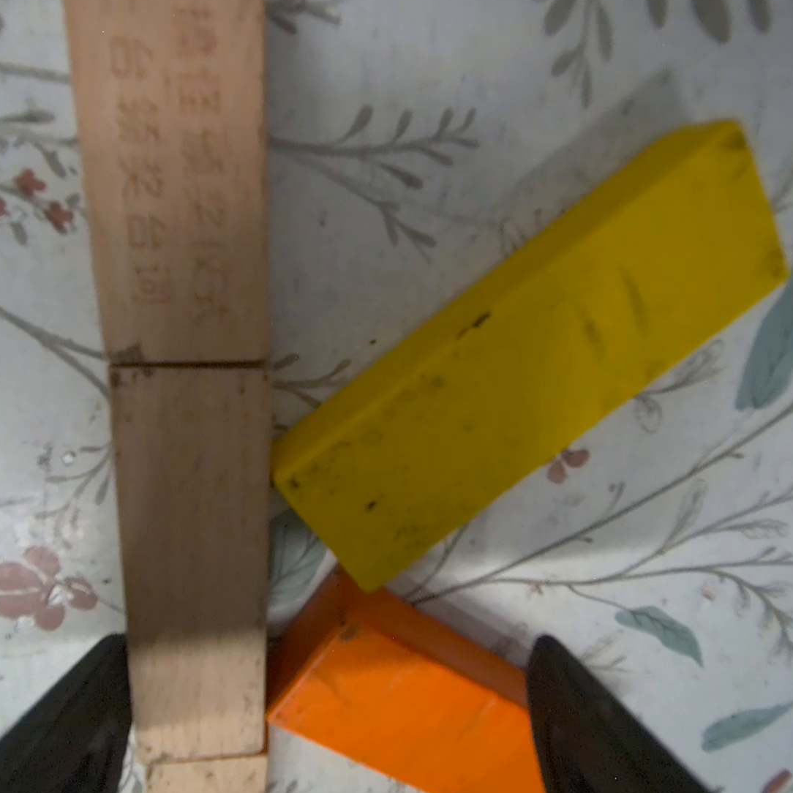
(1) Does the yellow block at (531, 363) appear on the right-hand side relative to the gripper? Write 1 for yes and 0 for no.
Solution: 1
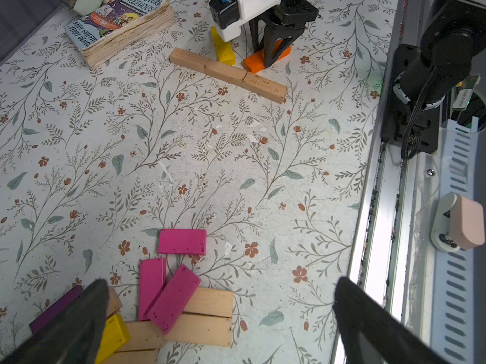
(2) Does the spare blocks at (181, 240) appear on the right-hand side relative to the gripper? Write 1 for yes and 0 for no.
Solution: 0
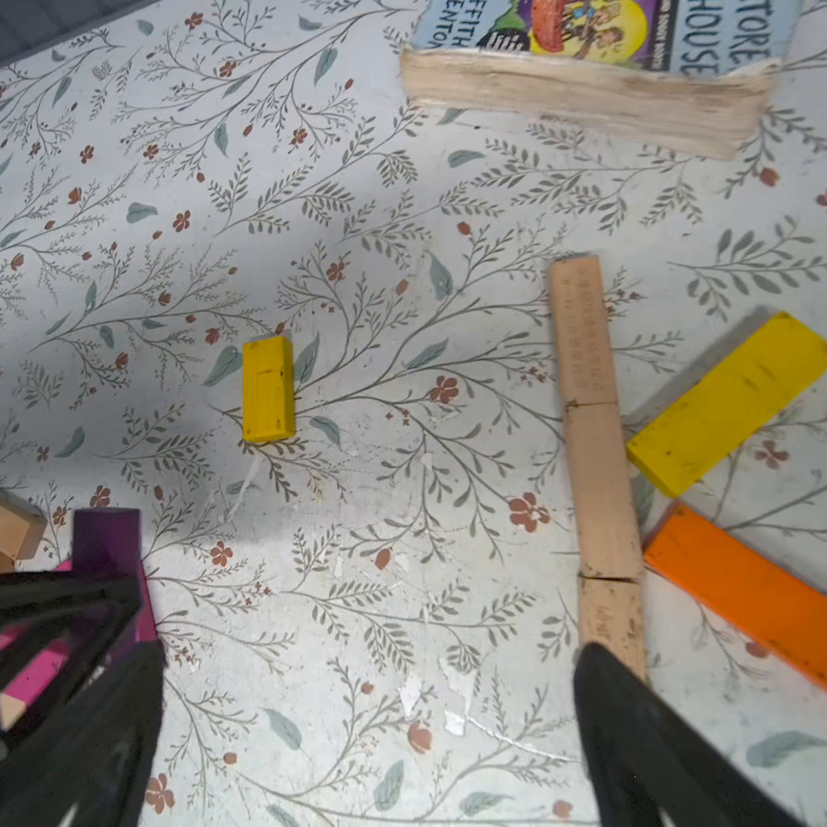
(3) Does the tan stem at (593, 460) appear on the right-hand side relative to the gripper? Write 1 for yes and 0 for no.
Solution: 1
